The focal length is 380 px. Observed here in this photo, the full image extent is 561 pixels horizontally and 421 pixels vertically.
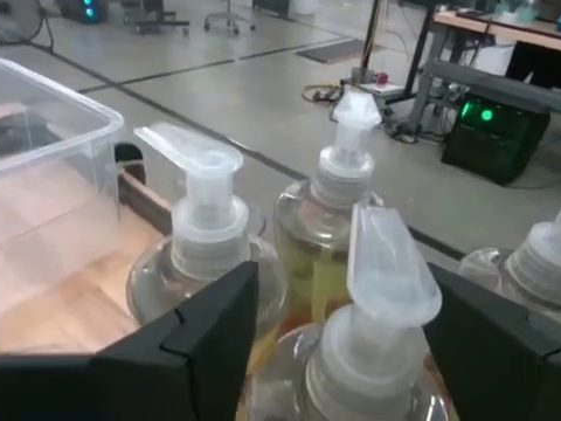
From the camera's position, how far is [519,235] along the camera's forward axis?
1.980 m

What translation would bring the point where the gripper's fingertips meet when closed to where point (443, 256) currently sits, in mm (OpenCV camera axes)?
(781, 207, 1693)

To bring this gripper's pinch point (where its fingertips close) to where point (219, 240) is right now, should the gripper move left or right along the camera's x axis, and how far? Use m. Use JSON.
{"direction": "left", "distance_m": 0.041}

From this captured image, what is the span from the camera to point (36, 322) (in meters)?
0.350

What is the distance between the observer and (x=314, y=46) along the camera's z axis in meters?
4.534

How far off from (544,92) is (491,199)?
72.4 centimetres

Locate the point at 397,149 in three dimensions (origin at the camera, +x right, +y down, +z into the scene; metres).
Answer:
(0.845, -0.440, 2.672)

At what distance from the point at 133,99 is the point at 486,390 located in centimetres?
310.5

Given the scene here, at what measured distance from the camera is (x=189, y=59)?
367.3 centimetres

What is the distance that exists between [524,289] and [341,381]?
106 mm

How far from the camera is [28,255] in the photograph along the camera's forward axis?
1.131 ft

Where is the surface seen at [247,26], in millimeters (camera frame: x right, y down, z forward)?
(-429, -2404, 4956)

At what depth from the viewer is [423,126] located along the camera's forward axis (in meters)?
2.969

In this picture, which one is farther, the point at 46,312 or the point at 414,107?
the point at 414,107

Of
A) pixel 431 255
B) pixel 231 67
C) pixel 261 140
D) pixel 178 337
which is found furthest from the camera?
pixel 231 67

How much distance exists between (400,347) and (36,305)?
1.241 ft

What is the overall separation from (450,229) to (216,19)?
14.002ft

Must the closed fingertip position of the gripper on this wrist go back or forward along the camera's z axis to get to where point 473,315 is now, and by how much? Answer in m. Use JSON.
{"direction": "back", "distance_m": 0.034}

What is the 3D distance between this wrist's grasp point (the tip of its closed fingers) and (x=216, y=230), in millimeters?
61

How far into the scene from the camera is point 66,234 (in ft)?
1.197

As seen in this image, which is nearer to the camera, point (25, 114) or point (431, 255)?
point (25, 114)

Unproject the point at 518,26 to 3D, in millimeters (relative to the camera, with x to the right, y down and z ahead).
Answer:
(1440, -1115, 2192)

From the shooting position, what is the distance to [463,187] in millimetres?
2318

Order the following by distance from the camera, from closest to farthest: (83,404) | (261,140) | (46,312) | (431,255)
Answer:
(83,404) < (46,312) < (431,255) < (261,140)

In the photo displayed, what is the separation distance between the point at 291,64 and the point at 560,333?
13.628 feet

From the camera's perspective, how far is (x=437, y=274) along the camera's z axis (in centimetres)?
9.2

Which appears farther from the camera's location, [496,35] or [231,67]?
[231,67]
